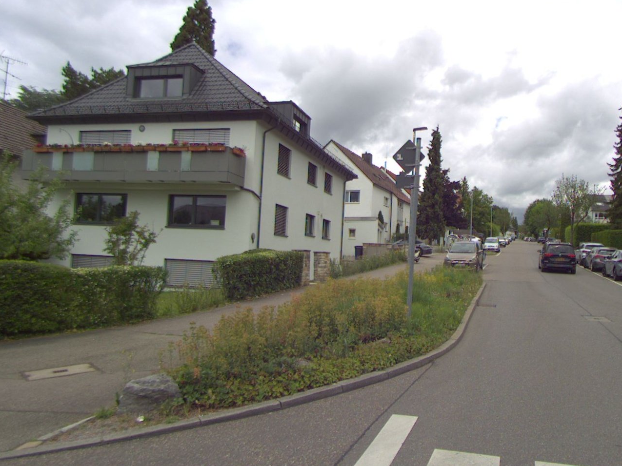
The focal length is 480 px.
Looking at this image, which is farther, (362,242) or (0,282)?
(362,242)

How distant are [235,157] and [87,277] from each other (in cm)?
1132

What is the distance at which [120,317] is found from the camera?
10100 mm

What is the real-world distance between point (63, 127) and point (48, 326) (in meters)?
17.3

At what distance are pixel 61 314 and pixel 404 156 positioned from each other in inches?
265

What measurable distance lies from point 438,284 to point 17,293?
9.28 m

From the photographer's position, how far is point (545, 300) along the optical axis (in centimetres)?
1242

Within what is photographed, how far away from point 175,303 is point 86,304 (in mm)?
2085

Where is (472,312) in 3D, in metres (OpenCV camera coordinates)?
(3.68, 1.73, 10.55)

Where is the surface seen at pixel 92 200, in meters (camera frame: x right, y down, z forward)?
(-11.16, -1.64, 26.47)

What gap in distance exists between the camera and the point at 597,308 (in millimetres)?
10903

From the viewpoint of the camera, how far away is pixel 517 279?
18.6 m

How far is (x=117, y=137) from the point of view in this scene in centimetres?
2300

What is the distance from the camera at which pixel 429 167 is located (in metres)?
51.4

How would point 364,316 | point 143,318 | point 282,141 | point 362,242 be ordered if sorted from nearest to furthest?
point 364,316 → point 143,318 → point 282,141 → point 362,242

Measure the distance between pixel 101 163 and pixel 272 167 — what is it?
702cm

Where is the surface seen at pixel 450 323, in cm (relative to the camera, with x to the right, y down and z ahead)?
(258, 161, 866)

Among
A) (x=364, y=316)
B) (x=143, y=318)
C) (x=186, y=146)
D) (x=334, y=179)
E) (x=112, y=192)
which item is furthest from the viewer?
(x=334, y=179)

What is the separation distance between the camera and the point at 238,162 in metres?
20.3

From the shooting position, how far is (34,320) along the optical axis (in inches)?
352

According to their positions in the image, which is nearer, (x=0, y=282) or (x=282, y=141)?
(x=0, y=282)

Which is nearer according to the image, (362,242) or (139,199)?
(139,199)

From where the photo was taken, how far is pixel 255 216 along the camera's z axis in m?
21.1
